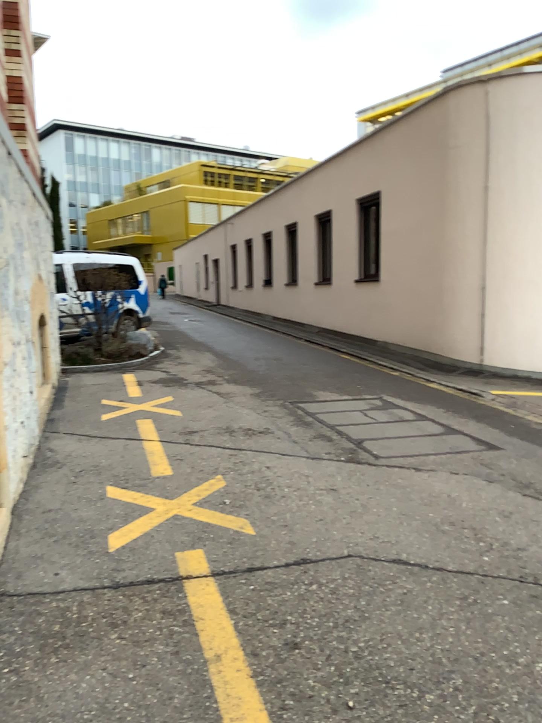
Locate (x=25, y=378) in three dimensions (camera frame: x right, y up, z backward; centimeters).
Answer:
(-168, -17, -411)

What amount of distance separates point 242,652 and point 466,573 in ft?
4.08

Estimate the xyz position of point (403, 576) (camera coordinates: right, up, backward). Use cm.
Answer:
(65, -108, -289)

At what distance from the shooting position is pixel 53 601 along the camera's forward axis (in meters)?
2.61

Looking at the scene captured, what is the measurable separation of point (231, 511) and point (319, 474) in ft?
3.04

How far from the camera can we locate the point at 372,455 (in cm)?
488

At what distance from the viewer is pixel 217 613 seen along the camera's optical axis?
256 cm

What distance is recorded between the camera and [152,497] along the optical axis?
3.82m

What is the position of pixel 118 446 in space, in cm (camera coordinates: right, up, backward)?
(-124, -76, -488)

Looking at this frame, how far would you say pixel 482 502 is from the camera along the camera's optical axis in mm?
3867

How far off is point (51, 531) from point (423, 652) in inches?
81.2

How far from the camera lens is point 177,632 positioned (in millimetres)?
2418

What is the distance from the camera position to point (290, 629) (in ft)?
8.05

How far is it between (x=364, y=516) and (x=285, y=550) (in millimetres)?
675

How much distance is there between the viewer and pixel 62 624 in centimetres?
245

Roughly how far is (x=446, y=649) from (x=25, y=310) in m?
3.42

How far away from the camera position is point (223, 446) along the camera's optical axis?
4.95 meters
